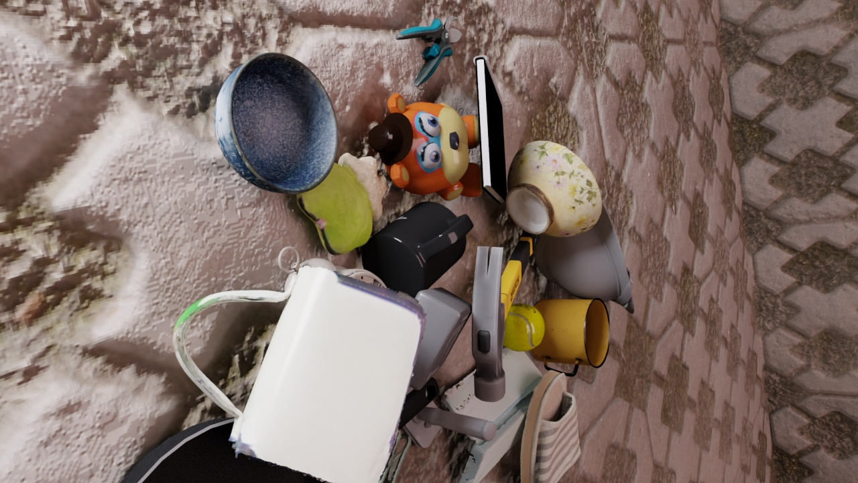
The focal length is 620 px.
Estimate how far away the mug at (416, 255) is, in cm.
64.0
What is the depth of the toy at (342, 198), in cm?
60.6
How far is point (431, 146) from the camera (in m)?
0.64
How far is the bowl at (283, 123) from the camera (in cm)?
51.8
